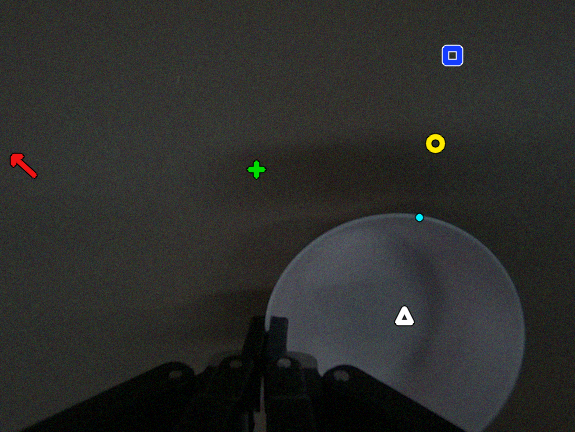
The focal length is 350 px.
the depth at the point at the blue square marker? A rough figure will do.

The depth at the point at the blue square marker is 182 mm.

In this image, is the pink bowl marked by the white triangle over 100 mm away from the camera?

yes

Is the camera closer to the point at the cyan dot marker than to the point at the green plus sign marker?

yes

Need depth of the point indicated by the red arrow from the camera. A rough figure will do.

From the lens, the point indicated by the red arrow is about 186 mm away.

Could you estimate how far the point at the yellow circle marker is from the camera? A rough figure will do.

The estimated depth of the point at the yellow circle marker from the camera is 188 mm.

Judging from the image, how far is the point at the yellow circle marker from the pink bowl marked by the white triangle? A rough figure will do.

The distance of the point at the yellow circle marker from the pink bowl marked by the white triangle is about 97 mm.

